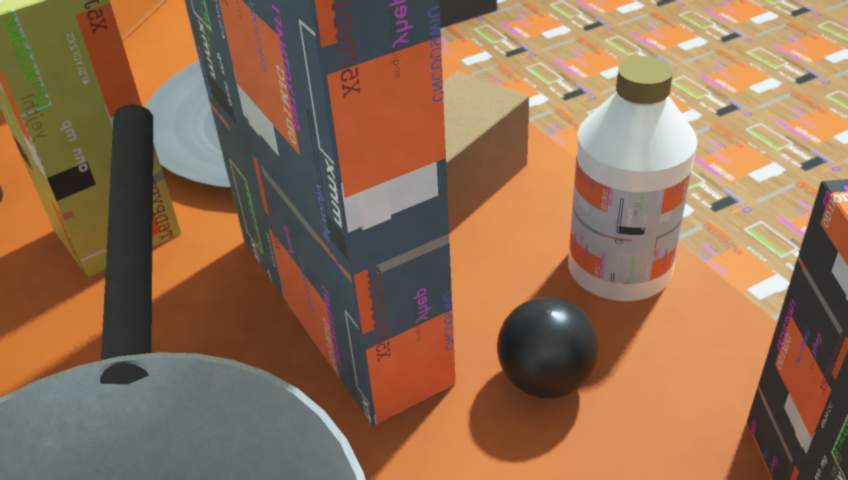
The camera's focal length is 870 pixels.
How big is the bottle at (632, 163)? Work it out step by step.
Real size: about 15.3 cm
Opposite edges: (610, 298), (650, 57)
Size in the image = sqrt((650 - 610)^2 + (298 - 57)^2) = 244 px
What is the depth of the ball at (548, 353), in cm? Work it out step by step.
Real size: about 5.5 cm
Opposite edges: (548, 297), (548, 398)
Size in the image = 398 - 297 = 101 px
Distance = focal length * real size / size in the image = 870 * 5.5 / 101 = 47.4 cm
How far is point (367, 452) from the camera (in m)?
0.477
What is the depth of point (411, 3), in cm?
34.6
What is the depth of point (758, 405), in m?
0.459
